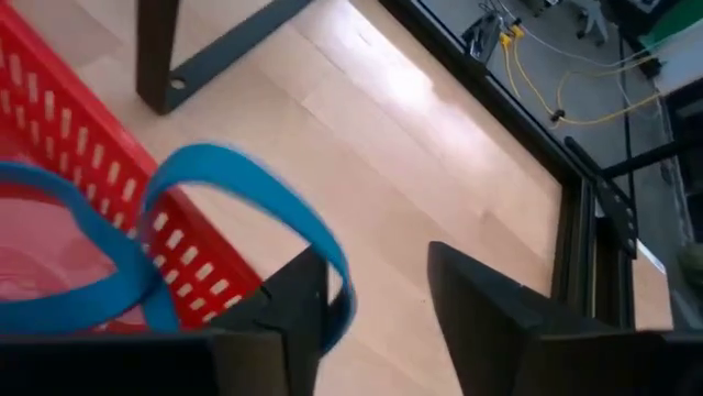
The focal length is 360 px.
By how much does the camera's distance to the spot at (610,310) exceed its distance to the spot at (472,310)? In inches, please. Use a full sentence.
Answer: From the camera, the spot at (610,310) is more distant than the spot at (472,310) by 9.4 inches.
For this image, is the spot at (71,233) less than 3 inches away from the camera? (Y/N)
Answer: N
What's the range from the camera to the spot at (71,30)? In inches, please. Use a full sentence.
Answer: The spot at (71,30) sits 6.6 inches from the camera.
